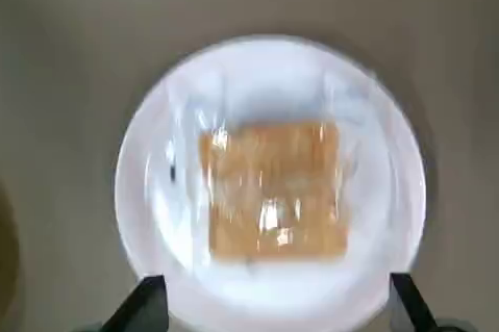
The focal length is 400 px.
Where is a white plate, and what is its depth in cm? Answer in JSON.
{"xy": [271, 300], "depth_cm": 25.6}
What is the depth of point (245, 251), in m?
0.222
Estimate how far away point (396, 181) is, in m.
0.240
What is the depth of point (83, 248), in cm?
26.6
